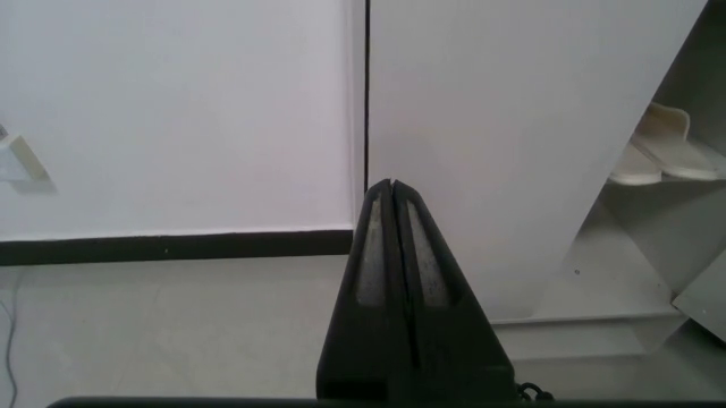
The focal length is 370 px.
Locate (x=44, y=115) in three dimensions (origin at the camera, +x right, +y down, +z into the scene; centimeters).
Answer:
(-57.9, -17.2, 67.2)

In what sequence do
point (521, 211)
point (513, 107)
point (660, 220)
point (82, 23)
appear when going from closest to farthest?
point (513, 107), point (521, 211), point (82, 23), point (660, 220)

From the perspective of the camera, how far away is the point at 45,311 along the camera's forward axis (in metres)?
0.830

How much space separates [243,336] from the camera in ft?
2.580

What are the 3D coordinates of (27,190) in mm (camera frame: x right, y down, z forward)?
(-706, -39, 777)

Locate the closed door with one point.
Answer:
(511, 136)

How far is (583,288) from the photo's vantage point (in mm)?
684

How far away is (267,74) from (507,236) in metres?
0.472

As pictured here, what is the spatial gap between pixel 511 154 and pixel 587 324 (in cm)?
58.1

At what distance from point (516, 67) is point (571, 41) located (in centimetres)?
4.8

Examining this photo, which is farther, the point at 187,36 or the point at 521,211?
the point at 187,36

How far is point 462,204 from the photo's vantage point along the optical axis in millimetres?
432

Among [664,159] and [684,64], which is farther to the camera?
[684,64]

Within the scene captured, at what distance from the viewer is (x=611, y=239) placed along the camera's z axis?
0.764 m

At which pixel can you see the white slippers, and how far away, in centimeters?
(669,153), 53.7 centimeters

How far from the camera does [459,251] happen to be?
48.4 cm

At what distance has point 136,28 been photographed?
23.06 inches

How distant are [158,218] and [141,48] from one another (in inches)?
15.12

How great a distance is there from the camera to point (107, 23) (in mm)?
578
